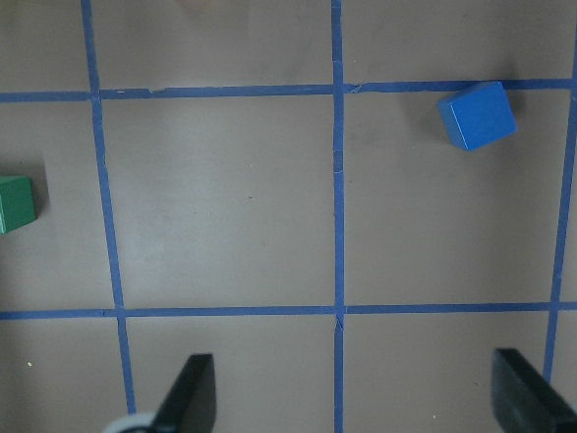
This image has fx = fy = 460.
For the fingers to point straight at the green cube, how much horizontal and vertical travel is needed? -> Left 31.5 centimetres and up 2.7 centimetres.
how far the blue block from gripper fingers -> 31.3 centimetres.
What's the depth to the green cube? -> 45.8 centimetres.
